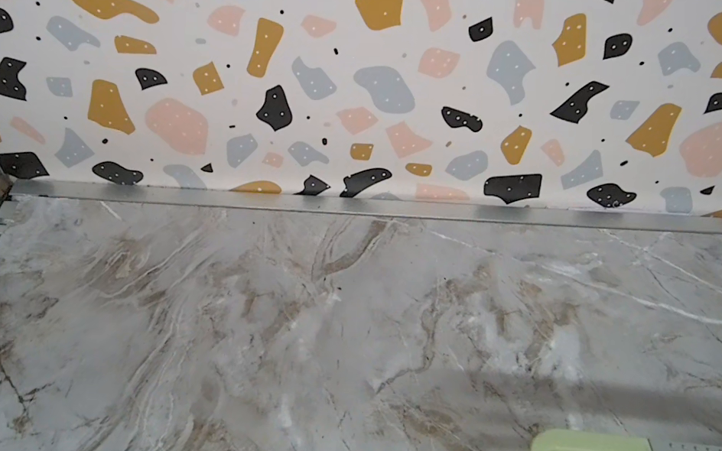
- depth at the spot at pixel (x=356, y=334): 0.407 m
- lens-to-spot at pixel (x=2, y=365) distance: 0.348 m
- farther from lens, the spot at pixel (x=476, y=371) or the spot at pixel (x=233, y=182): the spot at pixel (x=233, y=182)
